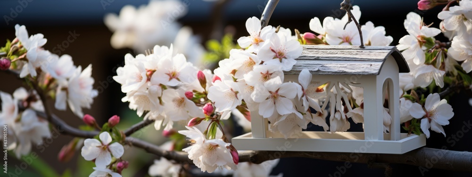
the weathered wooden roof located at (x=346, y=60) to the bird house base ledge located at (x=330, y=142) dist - 71 millimeters
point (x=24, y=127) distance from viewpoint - 851 millimeters
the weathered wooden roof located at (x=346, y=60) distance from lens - 614 millimeters
